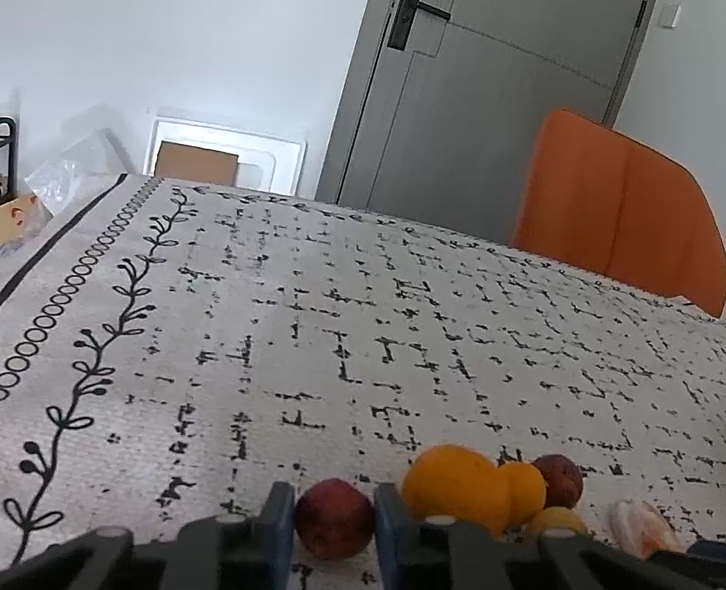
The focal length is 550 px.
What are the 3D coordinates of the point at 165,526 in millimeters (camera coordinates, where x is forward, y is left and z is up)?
(149, 61, -70)

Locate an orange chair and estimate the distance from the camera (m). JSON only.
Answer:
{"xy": [622, 214], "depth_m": 0.822}

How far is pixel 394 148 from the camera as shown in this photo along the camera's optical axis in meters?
1.674

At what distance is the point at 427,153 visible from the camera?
169.2cm

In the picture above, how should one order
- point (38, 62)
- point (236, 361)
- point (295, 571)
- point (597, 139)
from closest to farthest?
point (295, 571) < point (236, 361) < point (597, 139) < point (38, 62)

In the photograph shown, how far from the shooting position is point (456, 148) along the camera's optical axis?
169.5 centimetres

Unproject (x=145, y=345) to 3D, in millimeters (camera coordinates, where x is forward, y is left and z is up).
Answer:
(228, 96, -21)

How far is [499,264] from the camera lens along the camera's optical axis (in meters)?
0.458

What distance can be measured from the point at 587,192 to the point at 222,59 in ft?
3.866

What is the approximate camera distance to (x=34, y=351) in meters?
0.200

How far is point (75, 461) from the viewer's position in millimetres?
158

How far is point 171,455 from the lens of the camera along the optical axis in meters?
0.173

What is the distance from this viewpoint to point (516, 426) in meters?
0.246

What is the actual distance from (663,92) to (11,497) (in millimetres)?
1820

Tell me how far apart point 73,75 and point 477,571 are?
1790 millimetres

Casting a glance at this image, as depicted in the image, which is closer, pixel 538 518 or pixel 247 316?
pixel 538 518

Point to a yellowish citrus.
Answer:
(558, 521)

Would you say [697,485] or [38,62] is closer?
[697,485]

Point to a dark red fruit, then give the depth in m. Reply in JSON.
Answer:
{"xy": [334, 517], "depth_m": 0.129}

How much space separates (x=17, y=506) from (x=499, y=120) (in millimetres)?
1740
